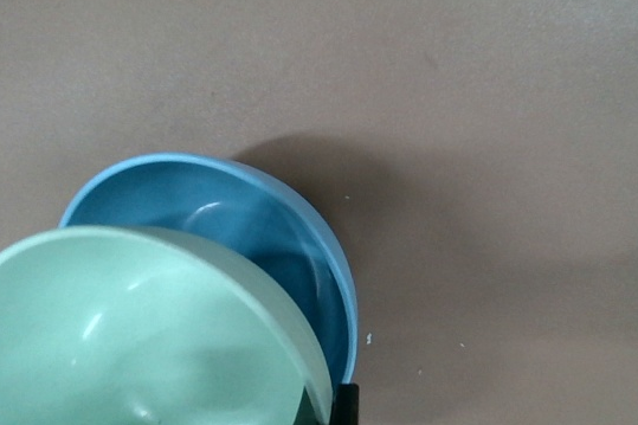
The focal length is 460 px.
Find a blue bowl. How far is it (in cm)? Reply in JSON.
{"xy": [247, 229], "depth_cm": 19.7}
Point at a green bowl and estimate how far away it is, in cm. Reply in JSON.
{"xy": [134, 360], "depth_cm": 17.7}
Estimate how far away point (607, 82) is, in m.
0.17
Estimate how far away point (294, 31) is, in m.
0.19
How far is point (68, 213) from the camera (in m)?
0.17
